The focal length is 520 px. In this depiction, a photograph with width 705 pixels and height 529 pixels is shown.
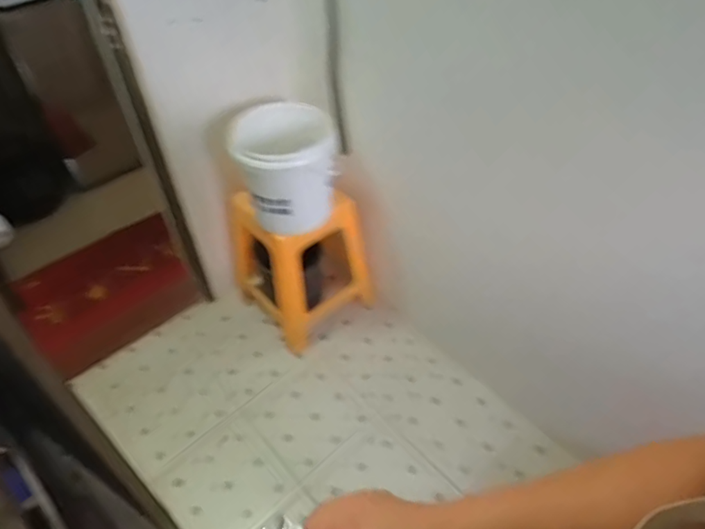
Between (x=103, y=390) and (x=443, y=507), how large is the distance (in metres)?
1.374

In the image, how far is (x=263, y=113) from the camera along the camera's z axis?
4.286 ft

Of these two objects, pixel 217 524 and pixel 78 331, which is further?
pixel 78 331

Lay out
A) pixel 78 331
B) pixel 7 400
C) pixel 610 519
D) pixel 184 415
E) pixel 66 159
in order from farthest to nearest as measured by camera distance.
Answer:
pixel 66 159, pixel 78 331, pixel 184 415, pixel 7 400, pixel 610 519

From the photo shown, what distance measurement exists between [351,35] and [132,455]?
3.872 ft

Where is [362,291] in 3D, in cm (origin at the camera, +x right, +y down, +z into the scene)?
(3.1, 8.3, 160.9)

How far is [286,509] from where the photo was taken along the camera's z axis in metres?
1.270

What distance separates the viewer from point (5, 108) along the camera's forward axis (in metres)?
2.057

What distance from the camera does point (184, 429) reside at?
1.415 meters

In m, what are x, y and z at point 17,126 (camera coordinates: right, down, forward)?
(-1.367, -0.564, 2.102)

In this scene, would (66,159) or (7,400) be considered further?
(66,159)

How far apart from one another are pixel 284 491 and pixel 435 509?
101.0 centimetres

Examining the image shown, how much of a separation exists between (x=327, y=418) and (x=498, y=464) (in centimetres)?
46.2

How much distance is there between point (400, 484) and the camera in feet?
4.301

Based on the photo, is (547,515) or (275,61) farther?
(275,61)

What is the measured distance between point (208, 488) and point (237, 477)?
74 millimetres

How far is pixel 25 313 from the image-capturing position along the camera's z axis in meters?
1.716

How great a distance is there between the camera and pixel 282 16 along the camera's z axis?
1.225 meters

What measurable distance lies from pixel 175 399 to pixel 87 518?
0.362 metres

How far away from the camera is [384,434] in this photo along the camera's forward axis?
1.397 metres

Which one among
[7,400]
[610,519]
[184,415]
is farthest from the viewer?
[184,415]

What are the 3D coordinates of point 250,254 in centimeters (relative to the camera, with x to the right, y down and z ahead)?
(-31.2, -3.1, 158.3)

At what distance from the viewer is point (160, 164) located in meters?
1.351
